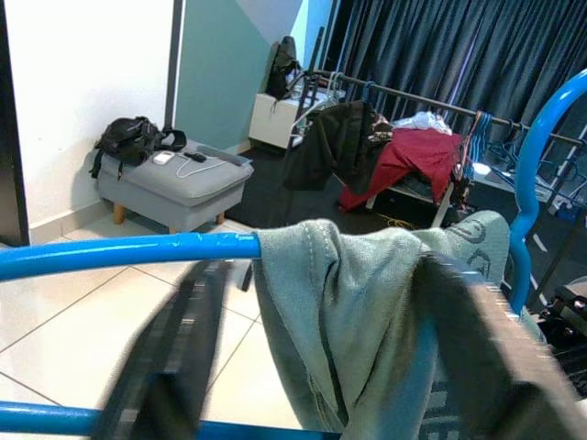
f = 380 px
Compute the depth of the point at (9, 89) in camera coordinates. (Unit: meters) 1.079
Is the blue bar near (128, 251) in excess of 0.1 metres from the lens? Nope.
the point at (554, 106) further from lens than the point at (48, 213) Nope.
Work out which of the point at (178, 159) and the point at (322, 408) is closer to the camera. point at (322, 408)
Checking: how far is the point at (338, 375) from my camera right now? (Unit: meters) 0.107
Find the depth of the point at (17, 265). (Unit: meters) 0.076
